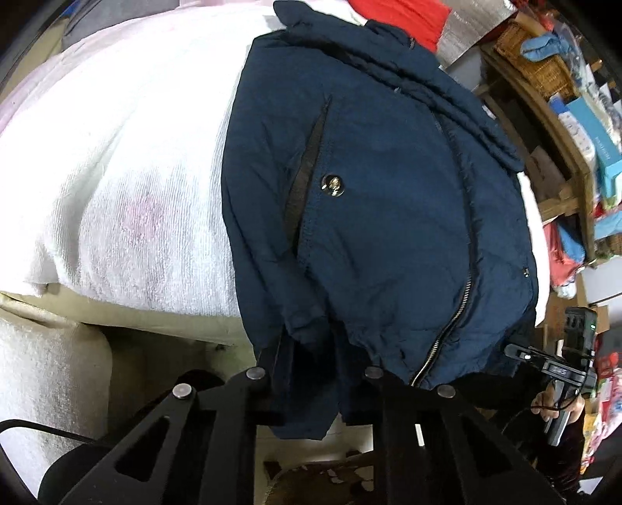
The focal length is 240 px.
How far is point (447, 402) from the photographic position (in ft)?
0.178

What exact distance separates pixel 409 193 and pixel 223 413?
15.9 cm

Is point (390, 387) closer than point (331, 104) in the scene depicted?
Yes

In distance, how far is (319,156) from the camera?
0.135 meters

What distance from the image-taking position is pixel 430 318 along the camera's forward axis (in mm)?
155

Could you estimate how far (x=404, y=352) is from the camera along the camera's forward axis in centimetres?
15.6

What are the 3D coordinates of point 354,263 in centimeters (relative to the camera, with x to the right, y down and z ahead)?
(2.6, -0.2, 13.9)

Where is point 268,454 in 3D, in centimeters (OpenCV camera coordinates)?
(-16.6, 74.0, 71.6)

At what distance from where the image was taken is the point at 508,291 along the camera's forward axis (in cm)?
19.8

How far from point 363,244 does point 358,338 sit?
5.8cm

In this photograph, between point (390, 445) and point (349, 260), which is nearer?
point (390, 445)

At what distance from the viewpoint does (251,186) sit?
0.386 feet

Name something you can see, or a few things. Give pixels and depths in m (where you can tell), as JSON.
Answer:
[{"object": "red cloth", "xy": [400, 15]}, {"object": "navy padded jacket", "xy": [389, 202], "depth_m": 0.145}, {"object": "white blanket", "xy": [128, 175]}]

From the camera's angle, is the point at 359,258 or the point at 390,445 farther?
the point at 359,258

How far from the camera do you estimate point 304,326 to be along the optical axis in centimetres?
10.3

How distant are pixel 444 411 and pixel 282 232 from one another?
0.104 metres

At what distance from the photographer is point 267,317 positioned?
0.118 meters

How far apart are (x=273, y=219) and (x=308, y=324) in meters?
0.055
